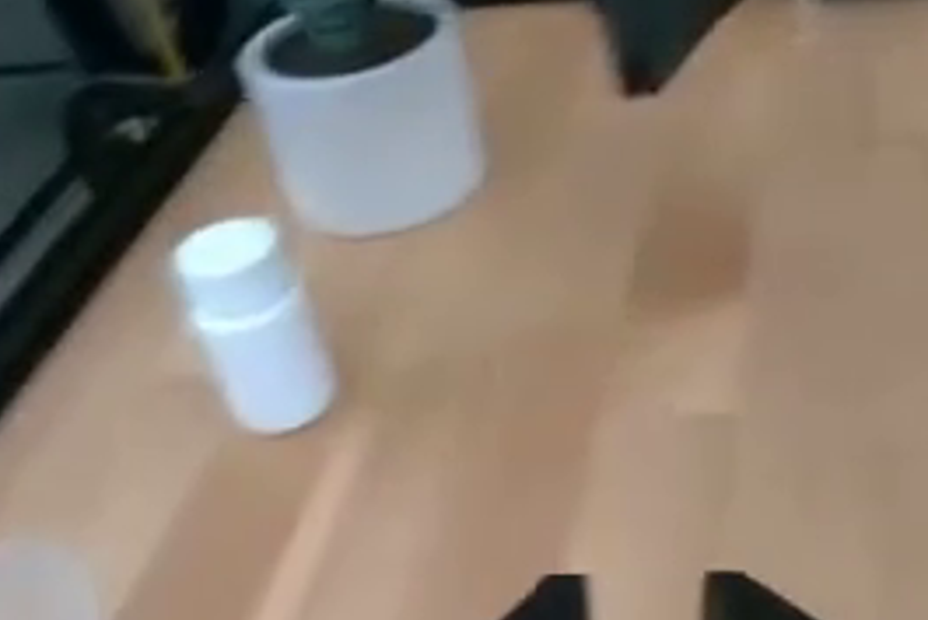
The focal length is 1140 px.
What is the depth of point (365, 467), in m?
0.39
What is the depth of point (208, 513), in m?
0.39
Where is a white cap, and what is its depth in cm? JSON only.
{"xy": [236, 278], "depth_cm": 37.2}
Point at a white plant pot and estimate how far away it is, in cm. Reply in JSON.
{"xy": [376, 127], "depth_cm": 46.8}
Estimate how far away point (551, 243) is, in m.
0.48
